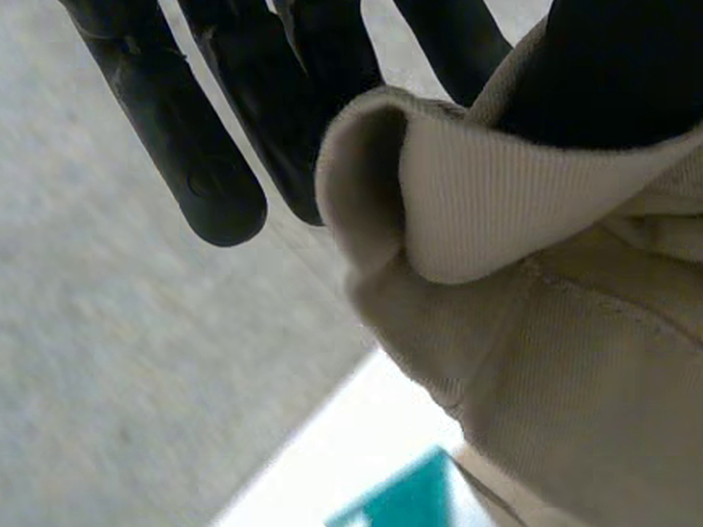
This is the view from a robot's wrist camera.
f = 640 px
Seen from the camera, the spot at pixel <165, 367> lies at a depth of 0.52 meters.
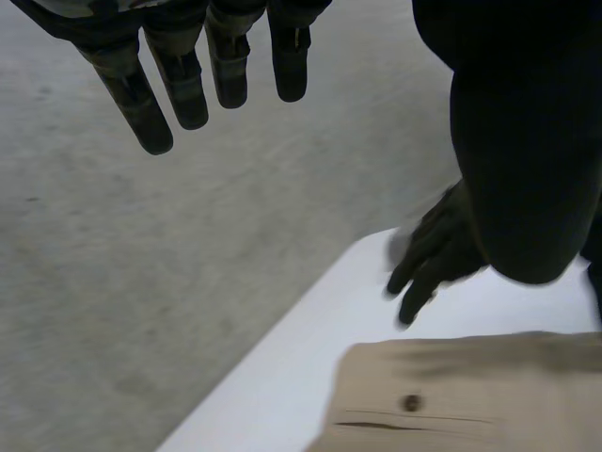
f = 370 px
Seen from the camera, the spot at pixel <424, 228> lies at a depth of 0.29 meters.
